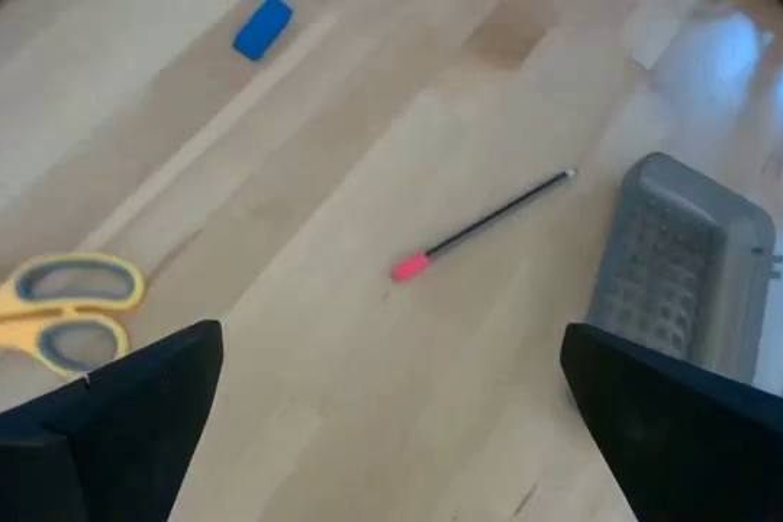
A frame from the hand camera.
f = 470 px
Compared with the fingertips, the yellow-handled scissors @ x=19, y=303 sit off to the side by 200 mm to the left.
The forward offset of the yellow-handled scissors @ x=19, y=303 from the gripper's fingertips along the tool axis is 146 mm.
